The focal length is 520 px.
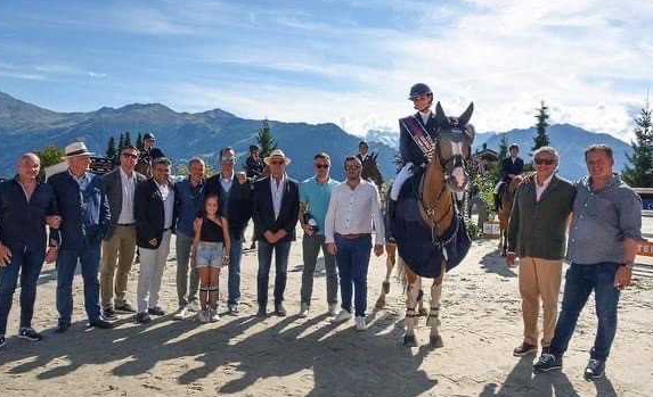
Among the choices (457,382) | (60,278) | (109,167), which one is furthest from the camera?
(109,167)

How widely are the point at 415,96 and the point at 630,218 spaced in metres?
2.73

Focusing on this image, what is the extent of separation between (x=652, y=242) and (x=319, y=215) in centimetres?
784

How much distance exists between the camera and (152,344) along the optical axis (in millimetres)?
5967

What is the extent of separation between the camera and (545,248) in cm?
546

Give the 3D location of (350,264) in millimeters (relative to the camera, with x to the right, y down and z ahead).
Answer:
(313, 867, 6890)

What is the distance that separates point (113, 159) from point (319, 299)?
41.2 feet

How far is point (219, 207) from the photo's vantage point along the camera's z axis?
693cm

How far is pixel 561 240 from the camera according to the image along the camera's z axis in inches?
215

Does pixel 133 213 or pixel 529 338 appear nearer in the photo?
pixel 529 338

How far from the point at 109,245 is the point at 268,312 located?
92.7 inches

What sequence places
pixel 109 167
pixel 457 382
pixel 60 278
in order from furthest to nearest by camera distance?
pixel 109 167
pixel 60 278
pixel 457 382

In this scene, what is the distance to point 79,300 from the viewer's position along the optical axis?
7.89 meters

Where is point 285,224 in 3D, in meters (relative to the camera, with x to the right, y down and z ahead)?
(-0.56, 0.35, 7.09)

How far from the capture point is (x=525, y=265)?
5683 millimetres

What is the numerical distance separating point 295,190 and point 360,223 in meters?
1.11

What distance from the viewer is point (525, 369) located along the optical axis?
5.39 m

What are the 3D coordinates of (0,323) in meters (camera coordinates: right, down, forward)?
(-3.51, 1.35, 5.62)

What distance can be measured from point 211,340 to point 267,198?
6.54 feet

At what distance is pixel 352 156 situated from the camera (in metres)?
7.04

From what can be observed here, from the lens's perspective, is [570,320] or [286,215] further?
[286,215]

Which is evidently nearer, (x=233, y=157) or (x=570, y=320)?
(x=570, y=320)

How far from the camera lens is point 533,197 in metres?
5.59
